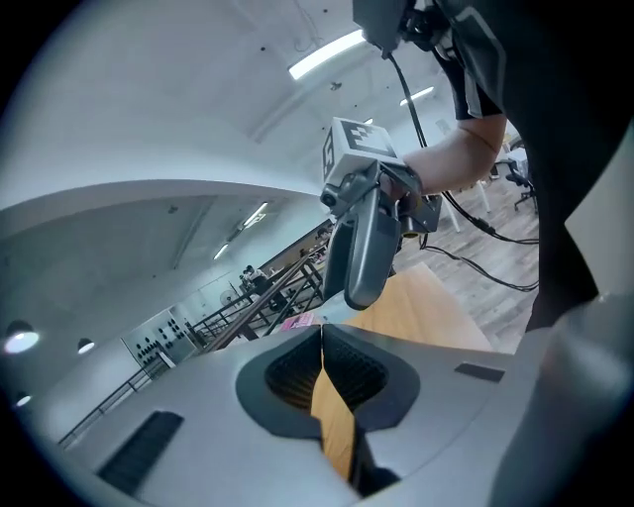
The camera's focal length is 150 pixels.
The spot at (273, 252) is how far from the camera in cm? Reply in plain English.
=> Measured from the camera, the spot at (273, 252) is 565.1cm away.
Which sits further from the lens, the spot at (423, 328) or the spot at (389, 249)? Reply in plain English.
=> Of the spot at (389, 249) and the spot at (423, 328), the more distant from the viewpoint is the spot at (423, 328).
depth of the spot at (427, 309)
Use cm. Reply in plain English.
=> In this image, the depth of the spot at (427, 309) is roughly 41.3cm.
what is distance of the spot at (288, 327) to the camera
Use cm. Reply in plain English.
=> Looking through the camera, the spot at (288, 327) is about 84.1cm away.
